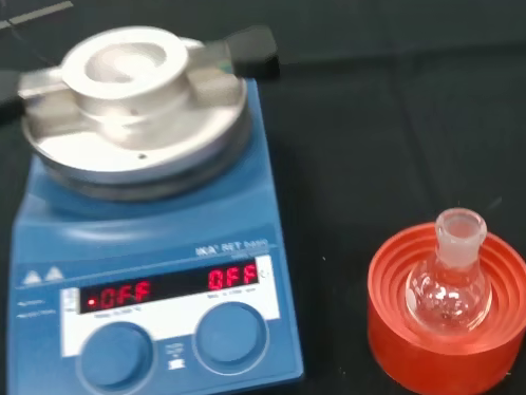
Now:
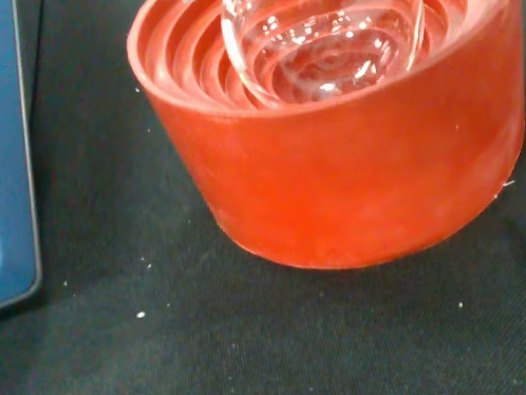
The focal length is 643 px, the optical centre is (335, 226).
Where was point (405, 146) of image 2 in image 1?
[477, 367]
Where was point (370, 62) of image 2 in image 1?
[464, 314]
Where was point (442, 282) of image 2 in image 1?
out of view
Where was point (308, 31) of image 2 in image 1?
[443, 297]
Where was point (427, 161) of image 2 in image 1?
[483, 371]
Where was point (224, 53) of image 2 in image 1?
[398, 285]
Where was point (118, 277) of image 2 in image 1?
[329, 374]
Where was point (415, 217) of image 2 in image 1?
[471, 387]
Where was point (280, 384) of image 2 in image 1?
out of view
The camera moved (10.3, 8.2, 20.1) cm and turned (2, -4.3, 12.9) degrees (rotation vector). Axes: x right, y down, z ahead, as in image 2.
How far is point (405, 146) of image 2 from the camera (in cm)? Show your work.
In image 1: (477, 367)
Lens distortion: small
Corrected for the turn = (477, 367) rotated by (-2, 4.3, -12.9) degrees = (561, 352)
Disparity in y = 352 - 146 = 206 px
Pixels from centre = 352 - 226 = 126 px
Depth = (focal length * move down - pixels from centre * move ahead) / disparity = (643 * 8.2 - 126 * 20.1) / 206 = (5272.6 - 2532.6) / 206 = 2740 / 206 = 13.3 cm
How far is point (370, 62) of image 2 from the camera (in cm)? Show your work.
In image 1: (464, 314)
Lens distortion: small
Corrected for the turn = (464, 314) rotated by (-2, 4.3, -12.9) degrees = (535, 301)
Disparity in y = 301 - 62 = 239 px
Pixels from centre = 301 - 226 = 75 px
Depth = (focal length * move down - pixels from centre * move ahead) / disparity = (643 * 8.2 - 75 * 20.1) / 239 = (5272.6 - 1507.5) / 239 = 3765.1 / 239 = 15.8 cm
